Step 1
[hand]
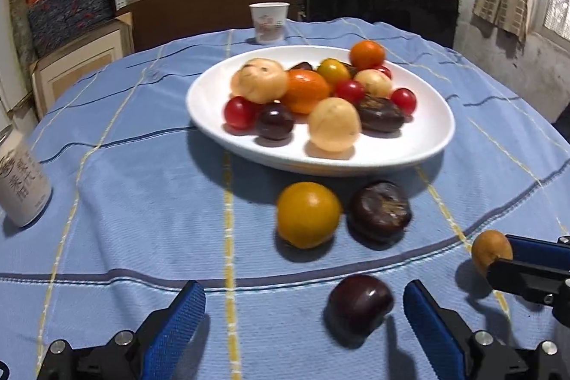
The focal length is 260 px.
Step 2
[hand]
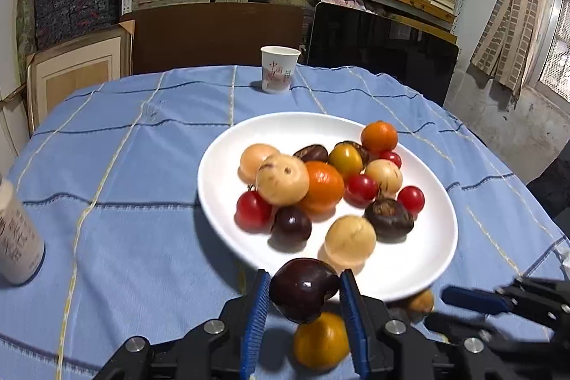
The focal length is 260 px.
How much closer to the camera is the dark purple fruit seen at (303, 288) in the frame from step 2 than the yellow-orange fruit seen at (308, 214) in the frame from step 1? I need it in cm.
2.8 cm
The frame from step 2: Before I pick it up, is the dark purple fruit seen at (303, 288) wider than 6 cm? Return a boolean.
False
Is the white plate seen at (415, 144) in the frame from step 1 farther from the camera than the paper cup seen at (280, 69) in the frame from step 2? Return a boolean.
False
